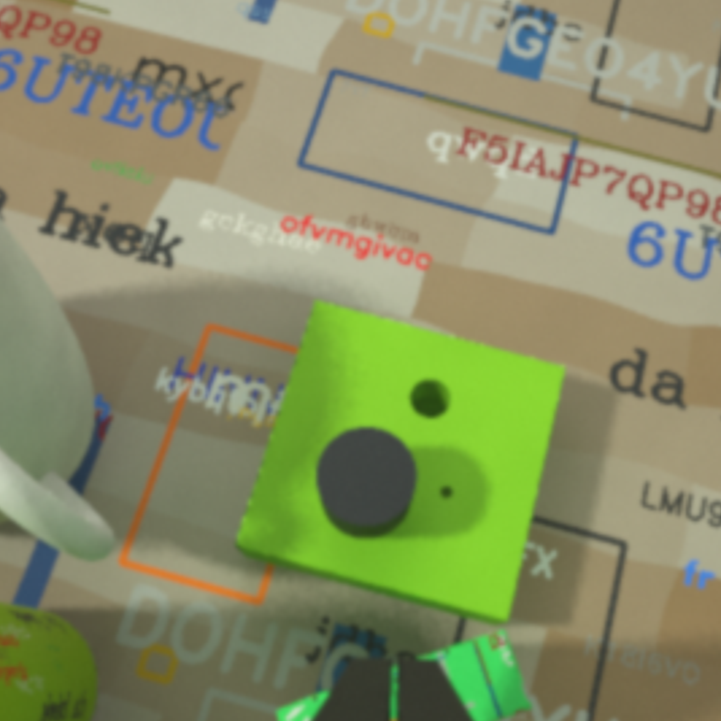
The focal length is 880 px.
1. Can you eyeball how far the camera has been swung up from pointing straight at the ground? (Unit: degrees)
20°
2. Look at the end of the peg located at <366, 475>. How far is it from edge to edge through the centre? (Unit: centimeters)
2.9 cm
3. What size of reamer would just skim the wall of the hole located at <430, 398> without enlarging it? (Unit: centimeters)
1.4 cm
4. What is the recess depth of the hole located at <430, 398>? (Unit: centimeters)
2.0 cm
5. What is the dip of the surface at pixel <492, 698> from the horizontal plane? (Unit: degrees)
0°
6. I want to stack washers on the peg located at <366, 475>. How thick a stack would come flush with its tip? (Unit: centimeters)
2.7 cm
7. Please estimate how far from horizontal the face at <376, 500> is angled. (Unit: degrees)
0°
